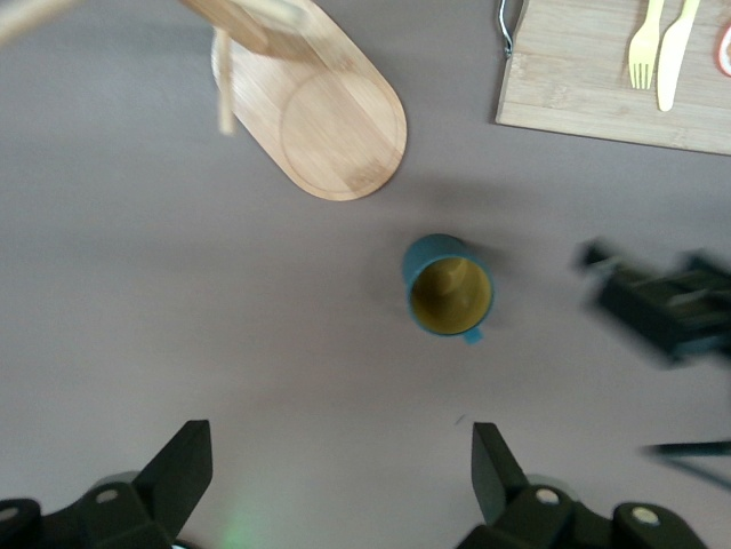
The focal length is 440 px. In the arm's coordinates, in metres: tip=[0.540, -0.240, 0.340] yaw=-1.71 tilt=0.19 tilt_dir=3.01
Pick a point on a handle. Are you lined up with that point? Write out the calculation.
Handle: at (26, 22)
Spot straight below the gripper: (359, 248)
Offset right in the image ≈ -0.144 m
Offset up in the image ≈ 0.165 m
Image right, in the arm's axes = (cos(yaw), sin(yaw)) = (cos(-1.71), sin(-1.71)) = (-0.139, -0.990)
Image up, in the arm's axes = (-sin(yaw), cos(yaw)) = (0.990, -0.139)
Move = offset right × image right + offset up × image up = -0.144 × (-0.139, -0.990) + 0.165 × (0.990, -0.139) = (0.183, 0.120) m
Goal = tip + move = (0.540, -0.240) + (0.183, 0.120) = (0.723, -0.120) m
Length of the move = √(0.183² + 0.120²) = 0.219 m
Lined up (within 0.02 m)? 0.219 ≥ 0.02, so no
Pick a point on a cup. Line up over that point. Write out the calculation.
Cup: at (450, 288)
Spot straight below the gripper: (359, 248)
Offset right in the image ≈ 0.101 m
Offset up in the image ≈ -0.044 m
Image right, in the arm's axes = (cos(yaw), sin(yaw)) = (cos(-1.71), sin(-1.71)) = (-0.139, -0.990)
Image up, in the arm's axes = (-sin(yaw), cos(yaw)) = (0.990, -0.139)
Move = offset right × image right + offset up × image up = 0.101 × (-0.139, -0.990) + (-0.044) × (0.990, -0.139) = (-0.058, -0.094) m
Goal = tip + move = (0.540, -0.240) + (-0.058, -0.094) = (0.482, -0.334) m
Length of the move = √((-0.058)² + (-0.094)²) = 0.110 m
Lined up to begin with (within 0.02 m)? 0.110 ≥ 0.02, so no
